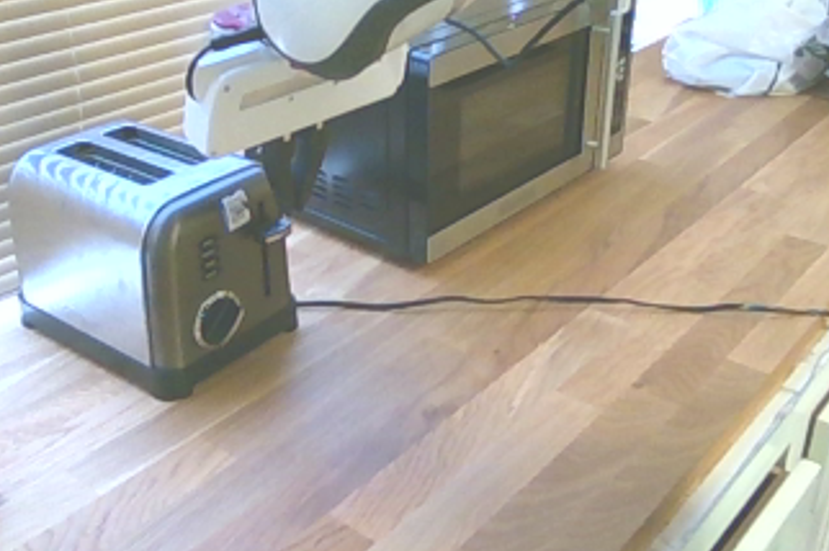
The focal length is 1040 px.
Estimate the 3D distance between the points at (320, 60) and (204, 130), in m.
0.175
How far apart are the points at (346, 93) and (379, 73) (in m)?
0.036
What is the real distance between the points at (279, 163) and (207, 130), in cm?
9.8
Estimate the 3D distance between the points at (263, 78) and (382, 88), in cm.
13.2
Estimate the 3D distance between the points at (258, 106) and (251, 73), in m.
0.034
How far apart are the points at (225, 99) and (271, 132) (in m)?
0.064
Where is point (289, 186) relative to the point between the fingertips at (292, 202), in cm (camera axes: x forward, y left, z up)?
-3.2, -0.1, 1.2
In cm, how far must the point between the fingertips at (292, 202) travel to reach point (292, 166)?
5.4
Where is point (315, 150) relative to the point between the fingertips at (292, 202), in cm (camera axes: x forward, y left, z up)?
-3.8, -2.3, 4.2
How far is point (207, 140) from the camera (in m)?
0.782
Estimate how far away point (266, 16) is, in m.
0.637
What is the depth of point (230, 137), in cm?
79.5
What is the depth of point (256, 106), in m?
0.794
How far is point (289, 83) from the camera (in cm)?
80.7
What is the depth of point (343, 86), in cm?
84.6
